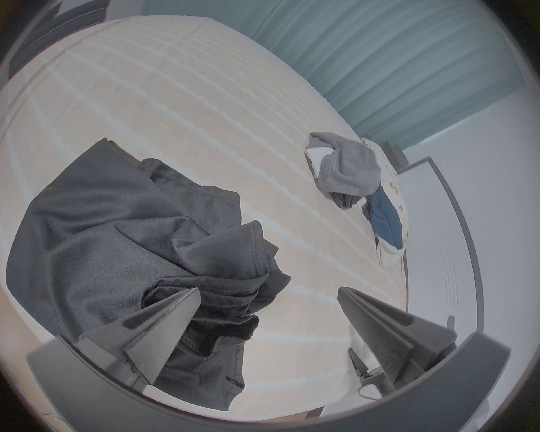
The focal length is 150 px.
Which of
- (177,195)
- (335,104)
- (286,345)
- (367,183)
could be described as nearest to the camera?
(177,195)

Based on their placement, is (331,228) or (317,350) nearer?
(317,350)

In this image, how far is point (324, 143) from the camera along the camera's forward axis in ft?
1.259

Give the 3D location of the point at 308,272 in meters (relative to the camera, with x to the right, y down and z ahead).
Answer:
(0.067, 0.098, 0.246)

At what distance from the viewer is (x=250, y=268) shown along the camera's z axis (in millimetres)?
168

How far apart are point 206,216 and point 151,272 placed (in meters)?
0.082

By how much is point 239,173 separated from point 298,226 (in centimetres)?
13.5

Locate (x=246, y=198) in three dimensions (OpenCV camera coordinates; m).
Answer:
(-0.035, -0.026, 0.219)

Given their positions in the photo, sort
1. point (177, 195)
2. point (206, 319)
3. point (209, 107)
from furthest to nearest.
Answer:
1. point (209, 107)
2. point (177, 195)
3. point (206, 319)

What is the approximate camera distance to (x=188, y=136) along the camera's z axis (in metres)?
0.193

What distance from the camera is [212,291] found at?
128mm

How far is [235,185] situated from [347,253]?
30.3 cm

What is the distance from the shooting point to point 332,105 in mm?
1101

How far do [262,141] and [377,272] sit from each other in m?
0.527

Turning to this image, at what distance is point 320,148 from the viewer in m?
0.352

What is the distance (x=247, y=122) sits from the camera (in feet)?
0.913

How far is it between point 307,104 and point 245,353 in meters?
0.804

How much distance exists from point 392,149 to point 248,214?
168.1cm

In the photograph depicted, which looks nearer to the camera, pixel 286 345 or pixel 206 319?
pixel 206 319

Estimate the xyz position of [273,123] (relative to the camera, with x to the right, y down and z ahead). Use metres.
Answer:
(0.008, -0.225, 0.332)

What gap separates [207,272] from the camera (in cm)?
13.4

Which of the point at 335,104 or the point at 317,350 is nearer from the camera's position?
the point at 317,350

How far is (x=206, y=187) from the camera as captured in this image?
0.181m
